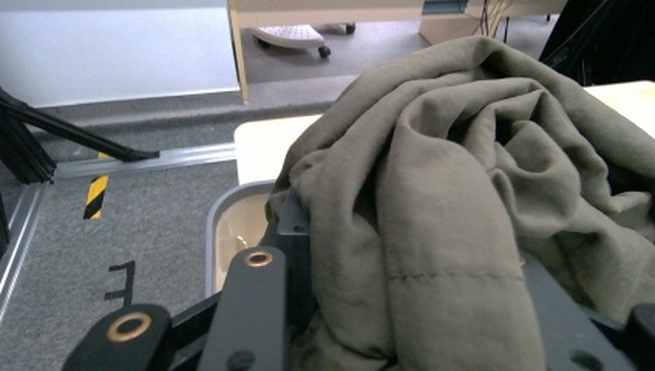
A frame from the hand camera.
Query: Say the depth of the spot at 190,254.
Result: 1009 mm
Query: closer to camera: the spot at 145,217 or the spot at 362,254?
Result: the spot at 362,254
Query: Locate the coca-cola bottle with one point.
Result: not visible
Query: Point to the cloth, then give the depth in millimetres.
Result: 441,186, 69 mm
